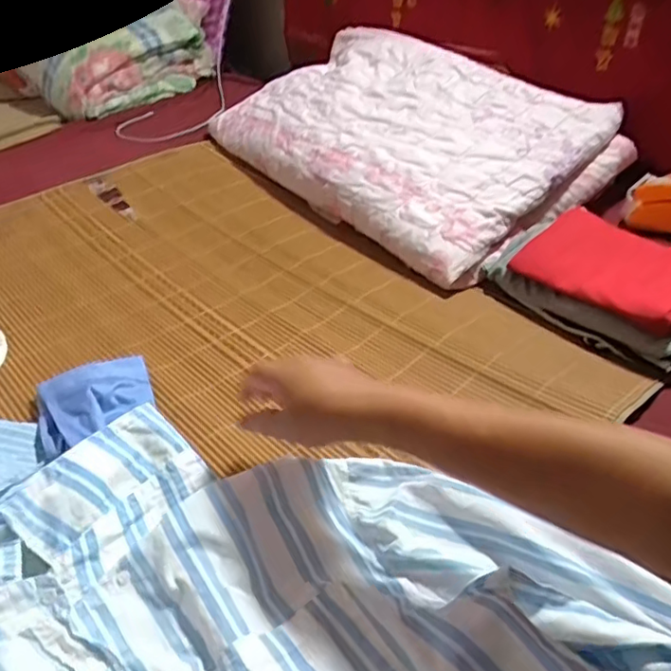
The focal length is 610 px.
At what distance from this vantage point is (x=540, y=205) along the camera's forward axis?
0.911m

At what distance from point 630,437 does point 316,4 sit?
129.5 cm

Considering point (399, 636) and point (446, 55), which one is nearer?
point (399, 636)

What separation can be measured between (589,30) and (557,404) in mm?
681

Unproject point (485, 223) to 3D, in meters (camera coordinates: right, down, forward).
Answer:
(0.210, -0.157, 0.850)

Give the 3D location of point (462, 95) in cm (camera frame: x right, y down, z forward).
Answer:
(21.5, -40.8, 103.2)

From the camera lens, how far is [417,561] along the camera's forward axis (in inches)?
18.86

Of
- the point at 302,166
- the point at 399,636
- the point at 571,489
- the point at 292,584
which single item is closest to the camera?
the point at 571,489

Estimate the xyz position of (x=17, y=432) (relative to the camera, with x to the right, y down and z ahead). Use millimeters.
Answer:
(-304, 93, 581)

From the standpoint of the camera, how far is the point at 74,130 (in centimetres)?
130.4

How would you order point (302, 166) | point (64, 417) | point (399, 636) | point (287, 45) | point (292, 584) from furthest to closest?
point (287, 45) → point (302, 166) → point (64, 417) → point (292, 584) → point (399, 636)

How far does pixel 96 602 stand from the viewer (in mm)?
459

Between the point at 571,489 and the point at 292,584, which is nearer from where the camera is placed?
the point at 571,489

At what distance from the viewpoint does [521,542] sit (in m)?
0.473

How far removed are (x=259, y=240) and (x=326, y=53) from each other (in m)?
0.635

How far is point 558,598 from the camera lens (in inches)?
17.21

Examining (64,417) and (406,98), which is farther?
(406,98)

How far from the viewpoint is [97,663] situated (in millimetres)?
419

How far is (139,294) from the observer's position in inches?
33.14

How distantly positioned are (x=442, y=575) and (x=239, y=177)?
0.846 m

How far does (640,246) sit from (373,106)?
518 millimetres

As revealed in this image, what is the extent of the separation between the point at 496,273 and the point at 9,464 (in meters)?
0.612

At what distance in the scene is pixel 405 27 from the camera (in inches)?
48.22
